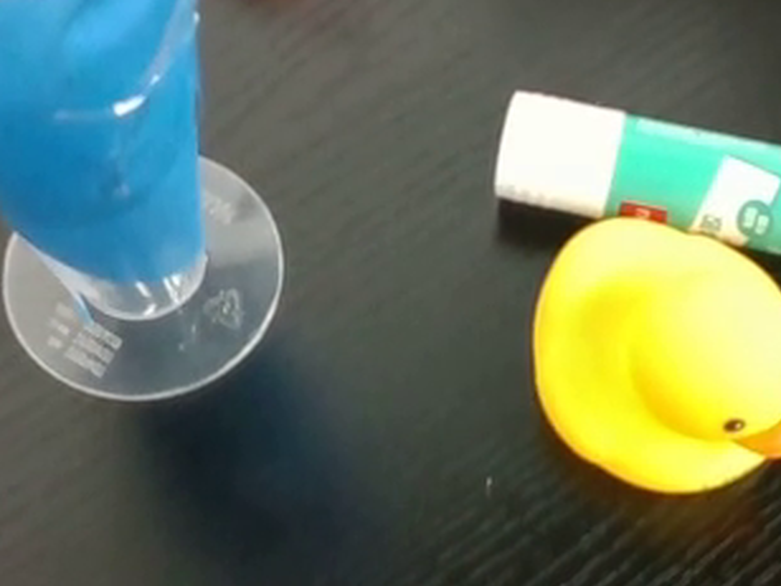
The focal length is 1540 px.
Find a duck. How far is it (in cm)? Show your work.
Position in the image: (670, 348)
Opposite edges: (670, 229), (670, 493)
Size in the image = 493 − 229 = 264 px
True size ≈ 4.7 cm
Depth = focal length × true size ÷ size in the image = 1540 × 4.7 ÷ 264 = 27.4 cm
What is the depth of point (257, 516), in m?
0.278
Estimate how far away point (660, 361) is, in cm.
25.2
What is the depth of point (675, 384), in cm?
25.0
